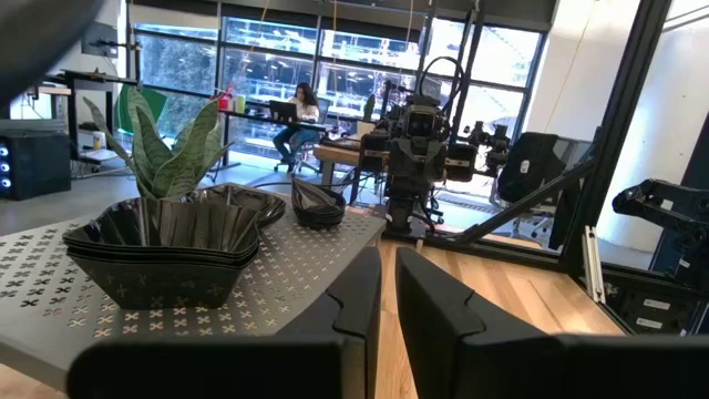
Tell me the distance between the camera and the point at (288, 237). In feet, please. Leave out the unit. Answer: 1.1
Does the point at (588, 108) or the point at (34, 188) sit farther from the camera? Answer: point at (588, 108)
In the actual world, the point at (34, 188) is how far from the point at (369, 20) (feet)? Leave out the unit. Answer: 12.8
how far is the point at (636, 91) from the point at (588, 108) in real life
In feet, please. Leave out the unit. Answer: 11.4
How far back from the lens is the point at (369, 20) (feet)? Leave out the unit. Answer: 14.8
